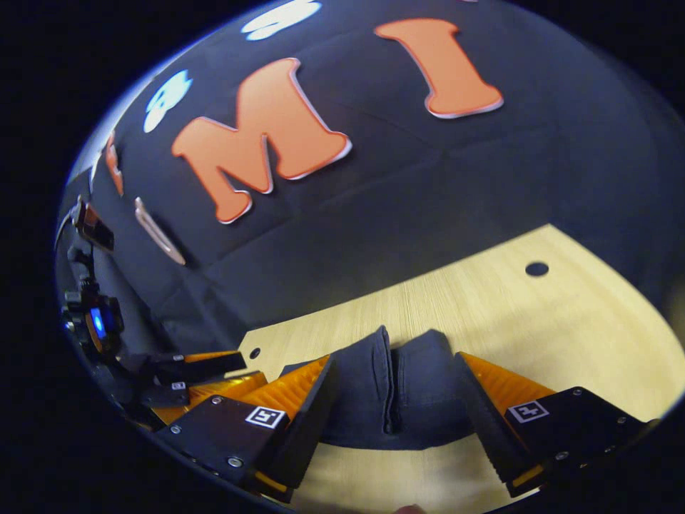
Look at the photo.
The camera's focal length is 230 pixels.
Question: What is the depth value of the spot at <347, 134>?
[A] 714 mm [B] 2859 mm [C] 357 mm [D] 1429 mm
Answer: [C] 357 mm

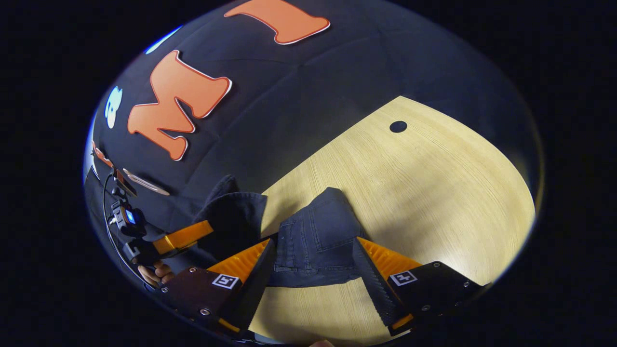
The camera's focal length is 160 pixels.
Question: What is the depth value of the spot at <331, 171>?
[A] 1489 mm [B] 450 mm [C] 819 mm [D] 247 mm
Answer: [B] 450 mm

